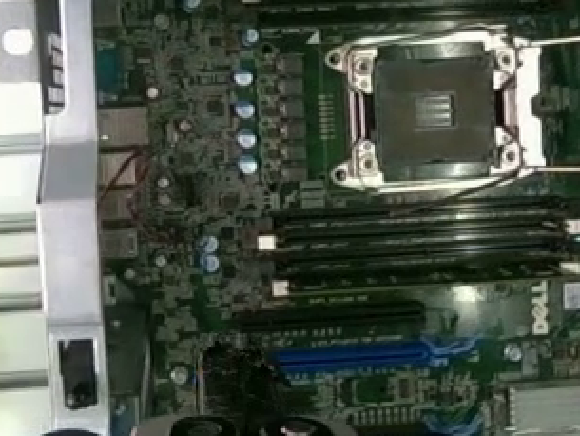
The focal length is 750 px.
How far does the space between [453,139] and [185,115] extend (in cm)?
13.0

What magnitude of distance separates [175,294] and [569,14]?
23.4cm

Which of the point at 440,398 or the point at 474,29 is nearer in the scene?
the point at 474,29

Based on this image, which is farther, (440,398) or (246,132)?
(440,398)

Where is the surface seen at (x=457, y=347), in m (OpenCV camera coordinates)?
(0.078, 0.060, 0.374)

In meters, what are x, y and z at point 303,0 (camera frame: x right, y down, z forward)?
(0.006, -0.103, 0.351)

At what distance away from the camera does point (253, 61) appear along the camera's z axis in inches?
13.92

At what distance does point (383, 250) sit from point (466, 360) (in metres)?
0.070

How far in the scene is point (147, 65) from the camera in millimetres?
346

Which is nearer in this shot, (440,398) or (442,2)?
(442,2)

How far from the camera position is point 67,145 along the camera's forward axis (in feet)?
0.707

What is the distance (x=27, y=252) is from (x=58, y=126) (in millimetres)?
172

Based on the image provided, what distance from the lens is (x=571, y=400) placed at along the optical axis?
393mm

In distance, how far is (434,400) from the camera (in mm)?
388

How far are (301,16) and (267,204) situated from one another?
92mm

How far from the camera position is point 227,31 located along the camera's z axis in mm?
350

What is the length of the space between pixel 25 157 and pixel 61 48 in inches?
6.46

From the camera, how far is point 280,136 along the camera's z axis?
0.359 metres

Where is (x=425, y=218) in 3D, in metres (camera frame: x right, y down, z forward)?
(0.064, -0.001, 0.374)

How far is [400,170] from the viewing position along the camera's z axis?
36.9 cm

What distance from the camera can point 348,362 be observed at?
376 millimetres
